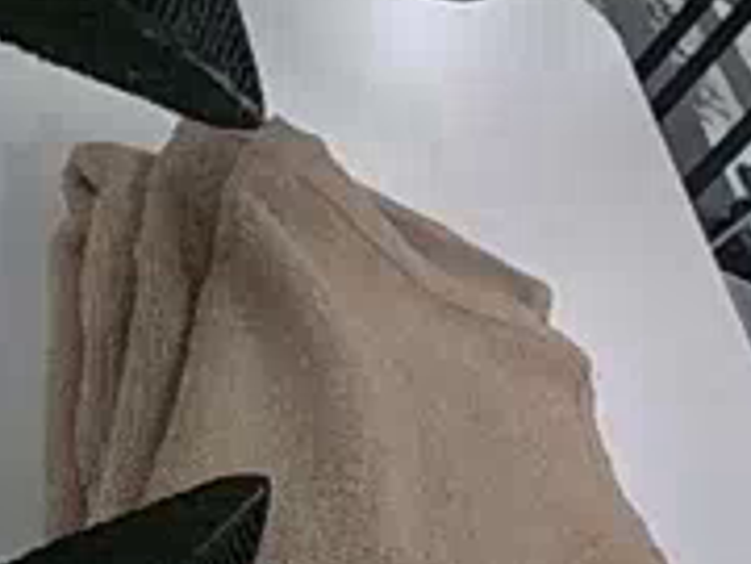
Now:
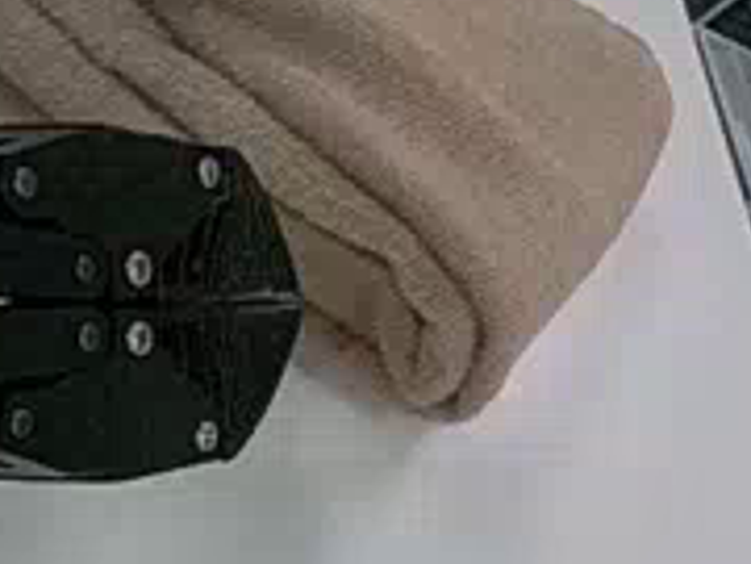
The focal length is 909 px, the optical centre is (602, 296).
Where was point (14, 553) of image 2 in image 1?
out of view
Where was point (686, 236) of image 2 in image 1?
out of view
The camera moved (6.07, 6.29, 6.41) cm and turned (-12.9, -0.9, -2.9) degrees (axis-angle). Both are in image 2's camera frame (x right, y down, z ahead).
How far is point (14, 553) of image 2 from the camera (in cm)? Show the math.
In image 1: out of view, so can't triangulate
Depth by eye ≈ 19.0 cm
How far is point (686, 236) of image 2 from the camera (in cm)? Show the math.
In image 1: out of view, so can't triangulate
Depth by eye ≈ 41.2 cm
